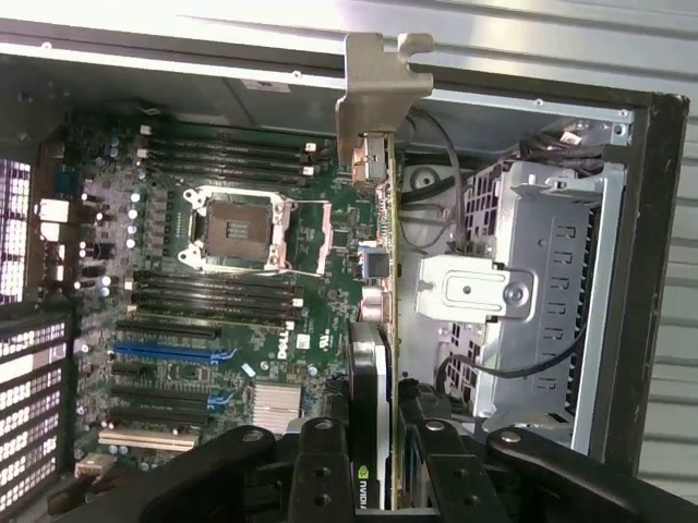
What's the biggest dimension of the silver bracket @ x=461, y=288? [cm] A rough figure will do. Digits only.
8
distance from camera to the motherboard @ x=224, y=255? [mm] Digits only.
387
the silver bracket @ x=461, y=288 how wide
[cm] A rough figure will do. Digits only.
5
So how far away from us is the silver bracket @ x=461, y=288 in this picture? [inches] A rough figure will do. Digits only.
12
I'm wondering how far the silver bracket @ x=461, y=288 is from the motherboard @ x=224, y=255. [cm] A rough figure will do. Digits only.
21
